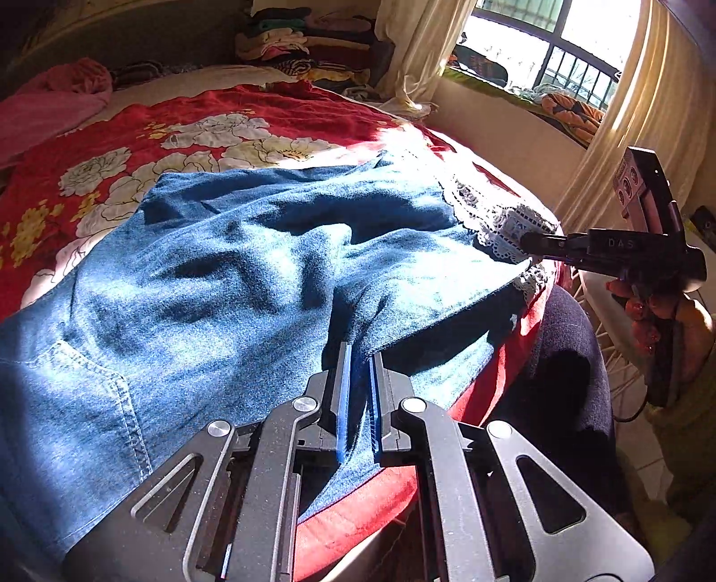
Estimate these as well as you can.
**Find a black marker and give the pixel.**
I don't see the black marker anywhere in the frame.

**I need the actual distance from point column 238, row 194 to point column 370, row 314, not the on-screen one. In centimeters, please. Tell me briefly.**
Approximately 12.9 centimeters.

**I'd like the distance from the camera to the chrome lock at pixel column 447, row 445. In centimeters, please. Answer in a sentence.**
I can't tell, because I don't see any chrome lock.

